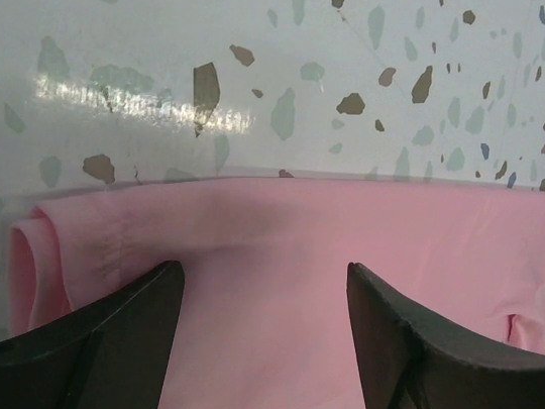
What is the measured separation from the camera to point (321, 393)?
8.46 inches

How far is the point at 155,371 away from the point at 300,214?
0.298ft

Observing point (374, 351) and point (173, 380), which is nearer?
point (374, 351)

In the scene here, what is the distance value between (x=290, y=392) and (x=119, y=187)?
0.135 metres

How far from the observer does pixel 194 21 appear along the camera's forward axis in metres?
0.140

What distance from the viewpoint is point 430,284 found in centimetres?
26.1

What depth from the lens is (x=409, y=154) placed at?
0.226 meters

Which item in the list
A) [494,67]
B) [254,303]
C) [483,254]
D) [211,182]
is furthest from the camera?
[483,254]

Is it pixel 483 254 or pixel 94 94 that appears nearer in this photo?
pixel 94 94

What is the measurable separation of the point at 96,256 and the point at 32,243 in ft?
0.063

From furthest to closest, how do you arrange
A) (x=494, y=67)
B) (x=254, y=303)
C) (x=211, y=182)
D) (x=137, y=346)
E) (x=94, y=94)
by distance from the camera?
(x=494, y=67) > (x=254, y=303) > (x=211, y=182) > (x=94, y=94) > (x=137, y=346)

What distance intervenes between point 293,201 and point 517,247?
10.11 inches

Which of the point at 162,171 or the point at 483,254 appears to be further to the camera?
the point at 483,254

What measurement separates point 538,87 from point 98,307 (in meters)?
0.355

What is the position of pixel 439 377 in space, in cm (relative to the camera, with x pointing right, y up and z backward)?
(2.7, -2.8, -6.3)

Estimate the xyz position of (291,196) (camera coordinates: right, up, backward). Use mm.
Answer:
(8, 4, -176)

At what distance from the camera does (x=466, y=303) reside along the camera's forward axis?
0.295 metres

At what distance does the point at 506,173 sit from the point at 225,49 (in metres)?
0.256

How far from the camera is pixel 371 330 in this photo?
10.6 centimetres

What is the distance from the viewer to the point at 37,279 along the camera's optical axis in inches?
4.82

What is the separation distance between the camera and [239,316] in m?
0.173

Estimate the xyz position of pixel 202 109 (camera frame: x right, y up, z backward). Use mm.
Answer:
(-26, 36, -148)

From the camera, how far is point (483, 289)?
1.011 feet
